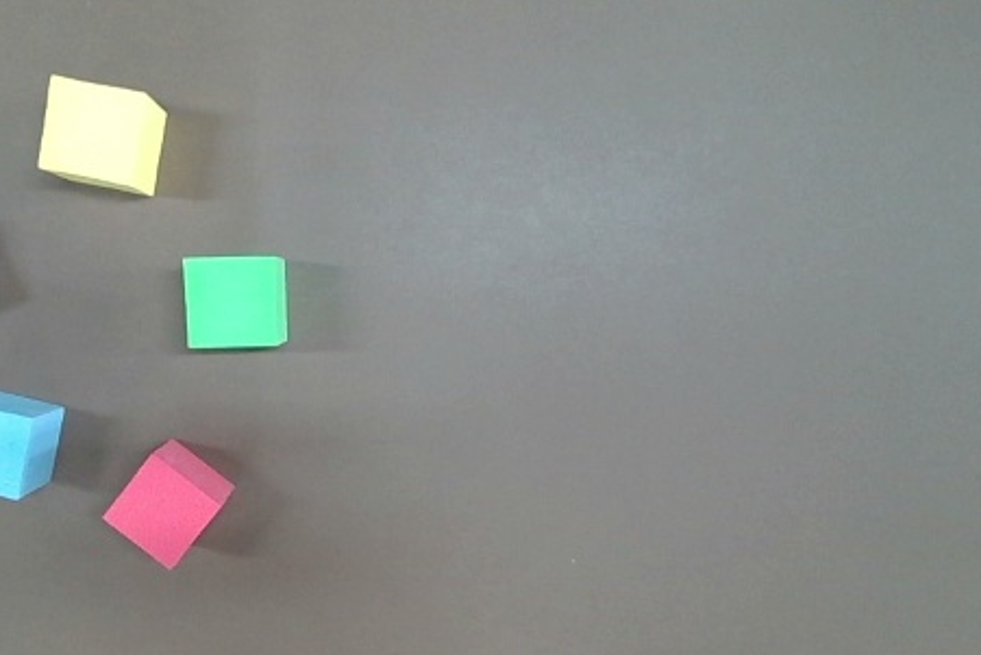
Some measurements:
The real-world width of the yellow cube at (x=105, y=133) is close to 7.5 cm.
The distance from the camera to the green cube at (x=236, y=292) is 56.0 cm.
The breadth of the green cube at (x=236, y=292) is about 6.7 cm.
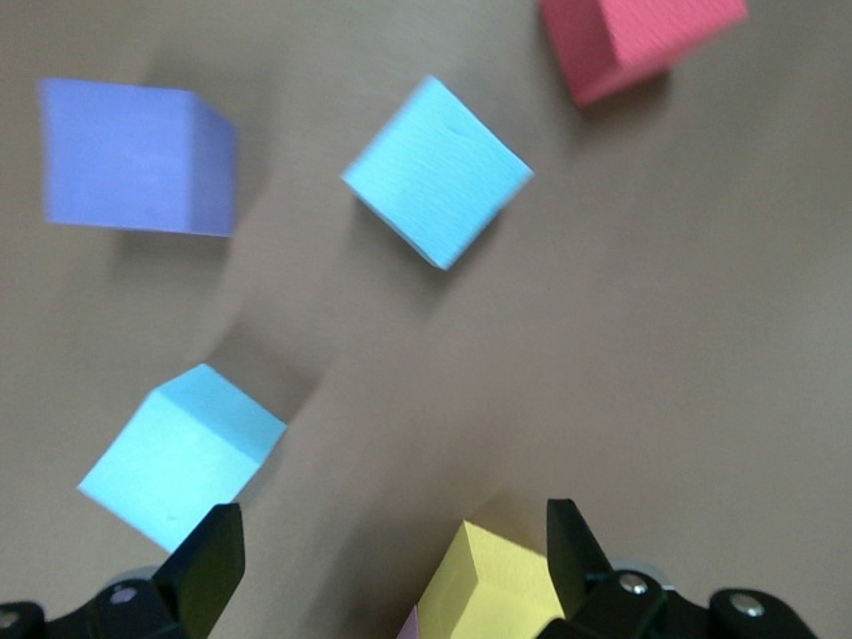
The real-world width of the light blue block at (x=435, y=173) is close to 6.0 cm.
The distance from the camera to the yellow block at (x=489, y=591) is 25.0 cm.
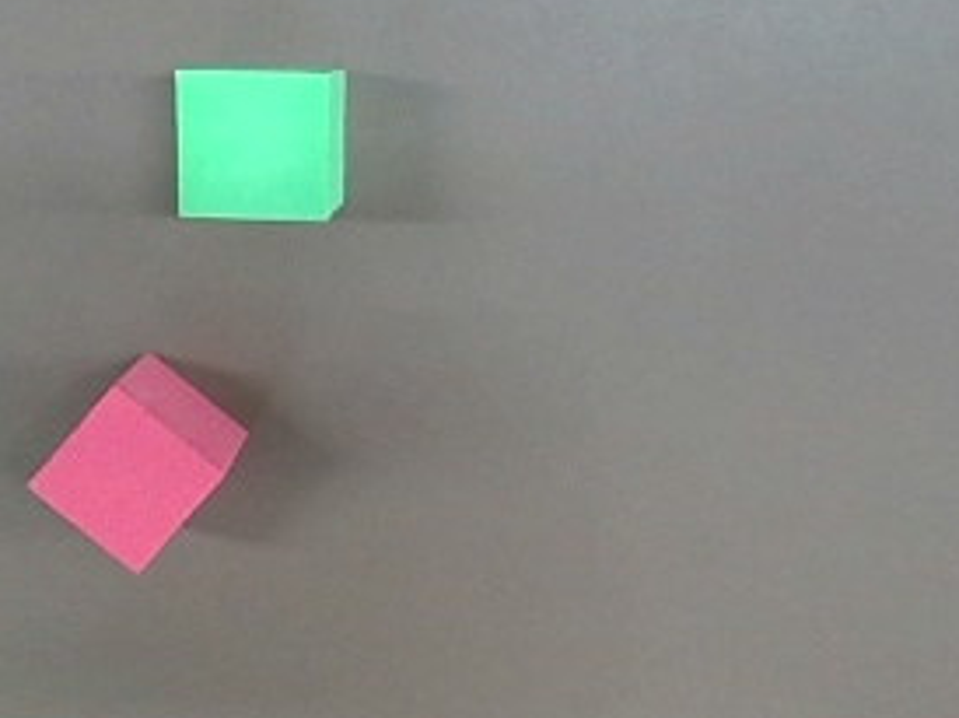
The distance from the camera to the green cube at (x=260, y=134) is 54.5 cm.
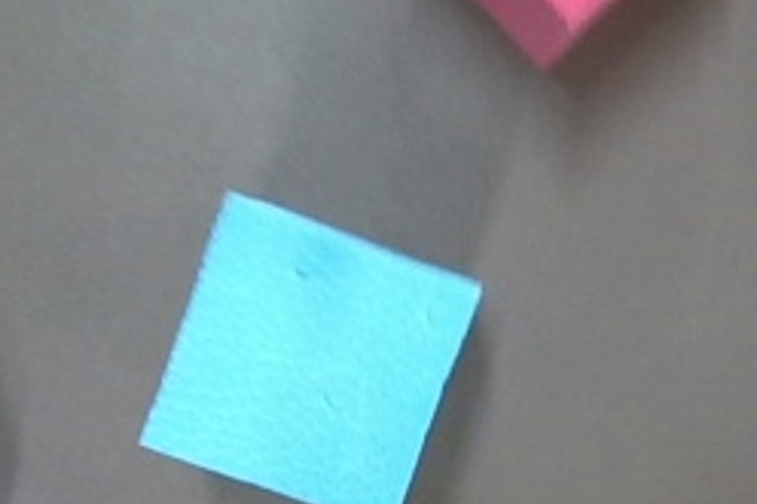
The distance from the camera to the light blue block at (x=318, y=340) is 25.9 cm.
